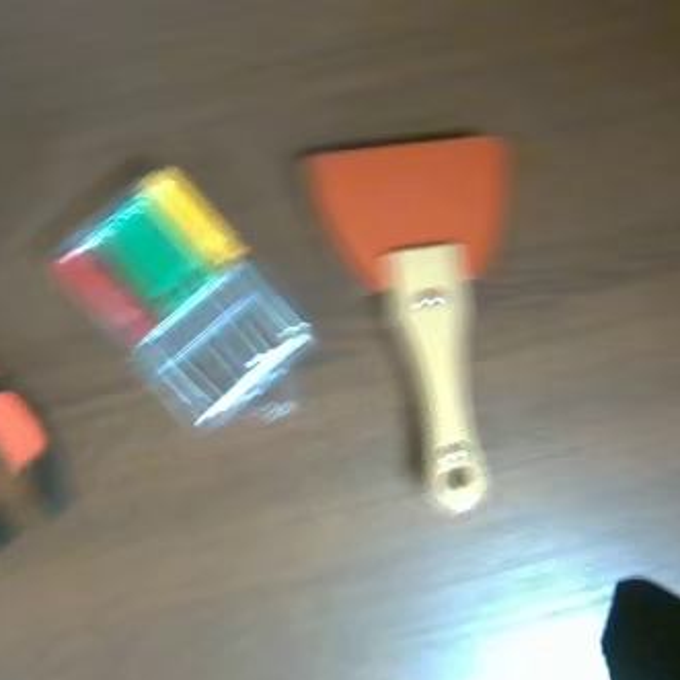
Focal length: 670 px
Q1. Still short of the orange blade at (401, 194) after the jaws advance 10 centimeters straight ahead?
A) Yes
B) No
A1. A

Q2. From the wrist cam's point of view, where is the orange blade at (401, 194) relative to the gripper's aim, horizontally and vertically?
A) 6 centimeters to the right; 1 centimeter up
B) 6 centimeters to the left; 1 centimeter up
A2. A

